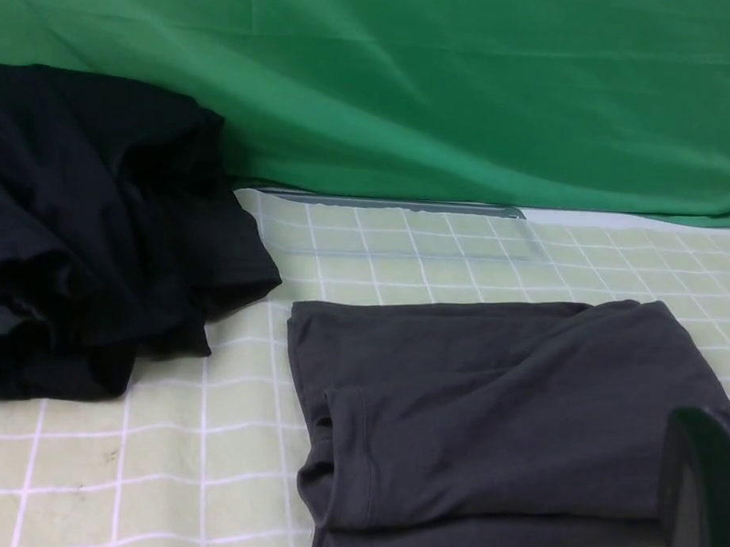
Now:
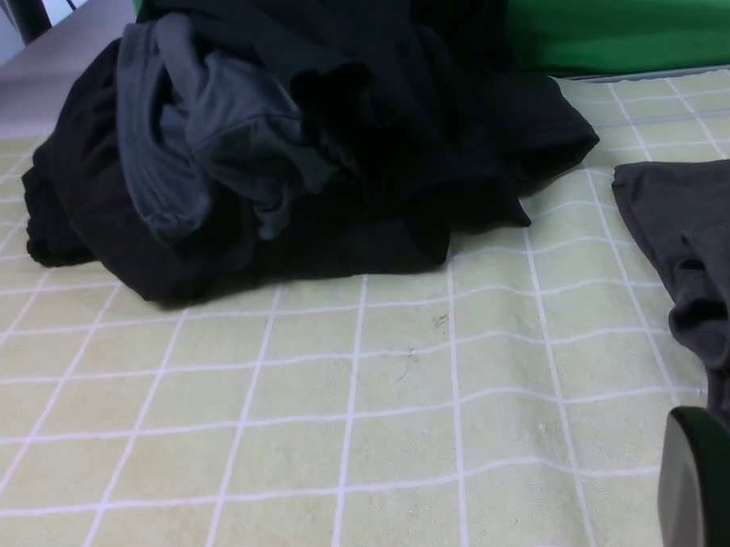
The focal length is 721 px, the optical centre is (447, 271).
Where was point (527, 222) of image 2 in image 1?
[207, 352]
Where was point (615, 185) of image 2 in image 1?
[289, 322]
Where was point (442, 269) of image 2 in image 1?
[120, 399]
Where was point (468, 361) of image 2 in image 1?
[130, 501]
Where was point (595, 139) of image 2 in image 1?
[278, 281]
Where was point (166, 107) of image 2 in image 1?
out of view
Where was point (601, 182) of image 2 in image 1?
[279, 316]
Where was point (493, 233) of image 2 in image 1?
[174, 363]
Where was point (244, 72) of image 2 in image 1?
out of view
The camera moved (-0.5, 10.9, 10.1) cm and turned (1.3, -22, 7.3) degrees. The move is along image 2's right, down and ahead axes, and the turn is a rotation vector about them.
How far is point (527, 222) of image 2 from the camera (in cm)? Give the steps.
In image 1: (207, 352)
Lens distortion: small
With the camera's turn undone = (207, 352) rotated by (-1.3, 22, -7.3) degrees = (504, 376)
Parallax in y = 376 − 222 = 154 px
Pixels from centre = 376 − 271 = 105 px
Depth = (focal length × move down − pixels from centre × move ahead) ÷ parallax = (721 × 10.9 − 105 × 10.1) ÷ 154 = (7858.9 − 1060.5) ÷ 154 = 6798.4 ÷ 154 = 44.1 cm
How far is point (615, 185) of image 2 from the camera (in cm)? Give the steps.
In image 1: (289, 322)
Lens distortion: small
With the camera's turn undone = (289, 322) rotated by (-1.3, 22, -7.3) degrees = (578, 340)
Parallax in y = 340 − 185 = 155 px
Pixels from centre = 340 − 271 = 69 px
Depth = (focal length × move down − pixels from centre × move ahead) ÷ parallax = (721 × 10.9 − 69 × 10.1) ÷ 155 = (7858.9 − 696.9) ÷ 155 = 7162 ÷ 155 = 46.2 cm
